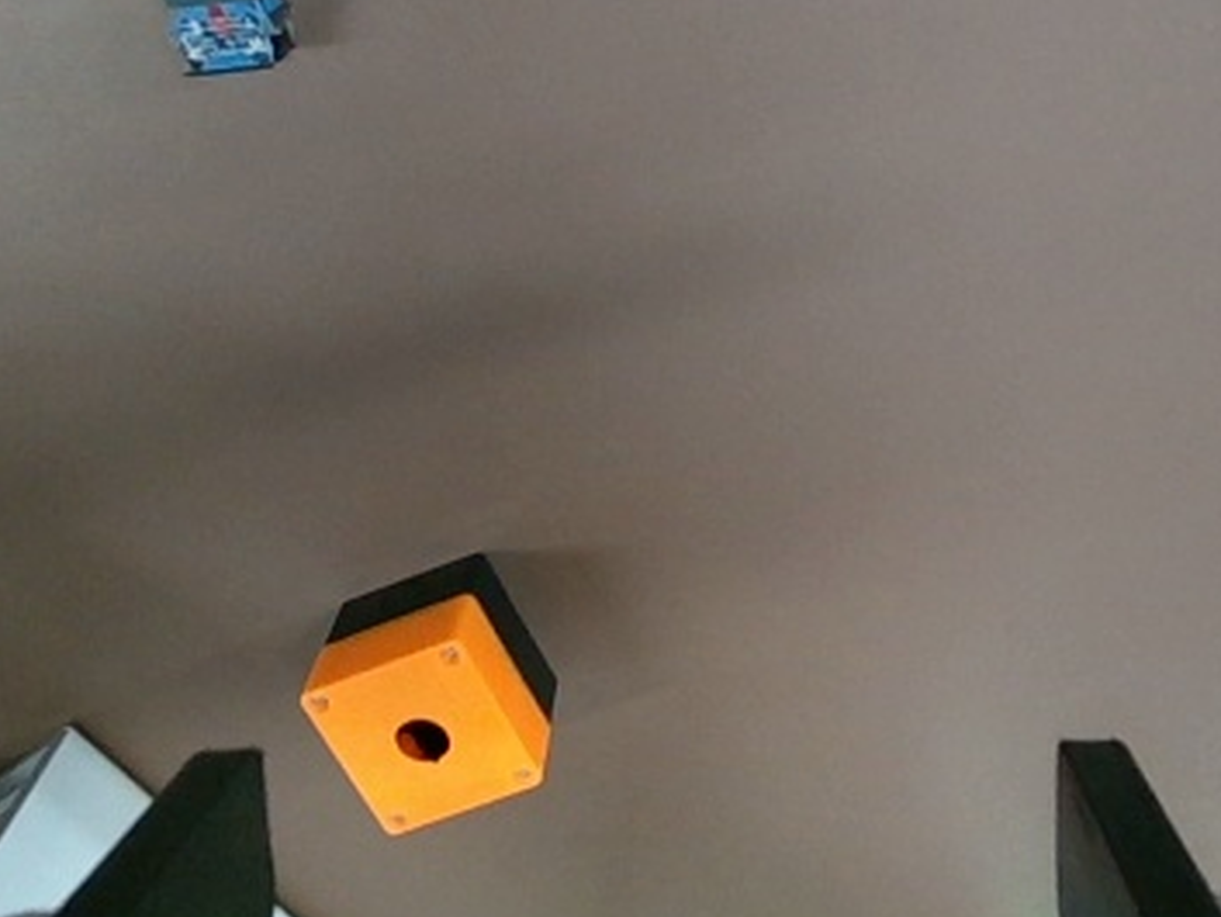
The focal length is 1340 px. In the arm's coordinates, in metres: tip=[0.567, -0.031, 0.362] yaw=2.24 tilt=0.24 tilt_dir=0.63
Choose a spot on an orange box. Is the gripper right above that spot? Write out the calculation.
Orange box: pixel (434, 686)
Where the gripper would land: (720, 93)
Error right in the image ≈ -0.117 m
Error up in the image ≈ -0.222 m
Image right, in the arm's axes = (cos(yaw), sin(yaw)) = (cos(2.24), sin(2.24)) = (-0.620, 0.784)
Image up, in the arm's axes = (-sin(yaw), cos(yaw)) = (-0.784, -0.620)
Move = error right × image right + error up × image up = -0.117 × (-0.620, 0.784) + (-0.222) × (-0.784, -0.620) = (0.247, 0.046) m
Target = tip + move = (0.567, -0.031) + (0.247, 0.046) = (0.814, 0.015) m
Distance to move = √(0.247² + 0.046²) = 0.251 m
Lined up (within 0.02 m)? 0.251 ≥ 0.02, so no
